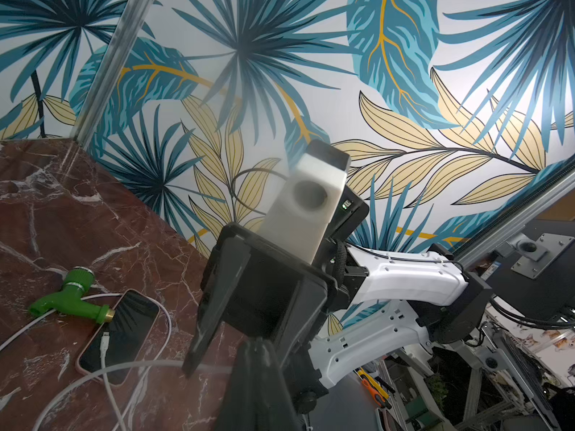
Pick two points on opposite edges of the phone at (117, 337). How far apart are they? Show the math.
Physical span ~ 7.3 cm
Endpoints: (100, 326), (138, 352)
Span in the image = sqrt((138 - 100)**2 + (352 - 326)**2) = 46 px
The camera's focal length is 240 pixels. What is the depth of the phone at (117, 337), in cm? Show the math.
Distance from the camera = focal length * physical span / span in the image = 240 * 7.3 / 46 = 38.1 cm
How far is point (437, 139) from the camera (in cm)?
58.5
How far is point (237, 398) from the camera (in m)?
0.06
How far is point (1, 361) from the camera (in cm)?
29.8
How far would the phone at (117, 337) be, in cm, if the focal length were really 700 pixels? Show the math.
Distance from the camera = focal length * physical span / span in the image = 700 * 7.3 / 46 = 111.1 cm
